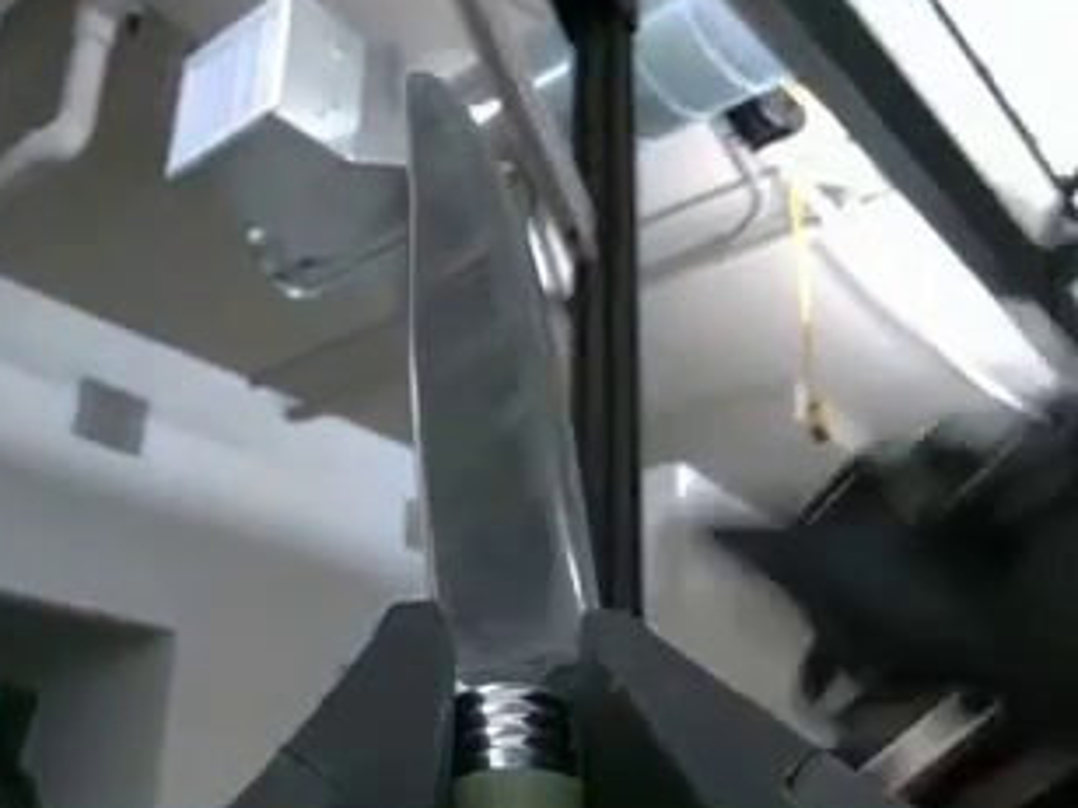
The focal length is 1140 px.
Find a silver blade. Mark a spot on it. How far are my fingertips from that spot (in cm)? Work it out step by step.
Where the fingertips would meet: pixel (533, 664), depth ≈ 10.9 cm
Silver blade: pixel (498, 480), depth ≈ 11.6 cm
Ahead = object depth − fingertip depth = 11.6 − 10.9 = 0.7 cm
Right of the fingertips ≈ -0.3 cm
Down from the fingertips ≈ -1.8 cm
Total distance = √(ahead² + right² + down²) = √(0.7² + (-0.3)² + (-1.8)²) = 2.0 cm
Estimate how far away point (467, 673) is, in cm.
10.2
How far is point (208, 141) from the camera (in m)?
2.431
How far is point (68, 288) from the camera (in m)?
3.921
